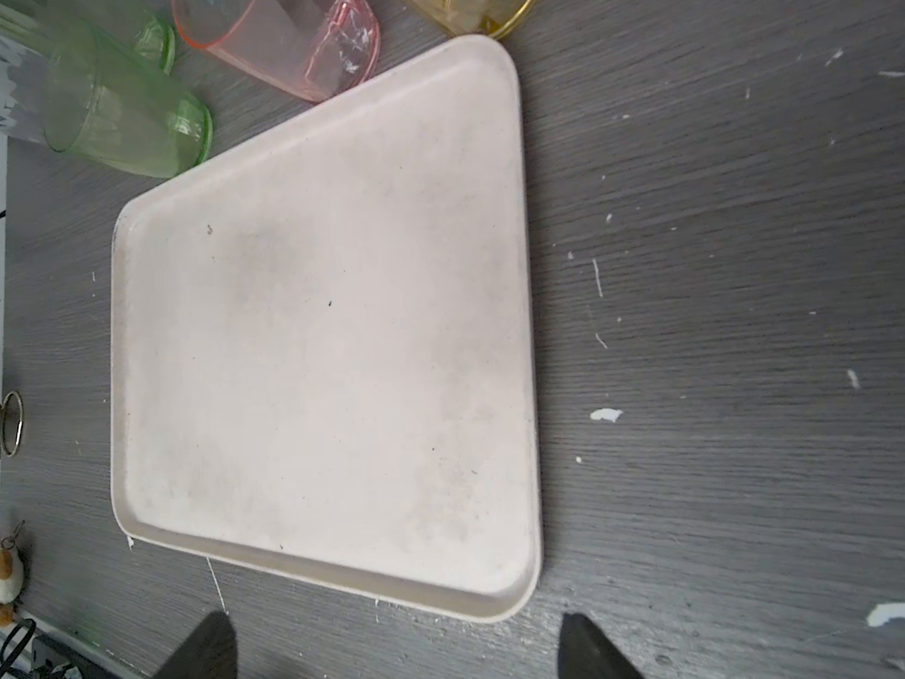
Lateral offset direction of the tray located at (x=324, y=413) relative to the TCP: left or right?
left

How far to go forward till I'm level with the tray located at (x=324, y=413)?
7.5 in

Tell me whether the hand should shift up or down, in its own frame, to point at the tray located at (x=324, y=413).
down

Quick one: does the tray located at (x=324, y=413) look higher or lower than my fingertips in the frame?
higher

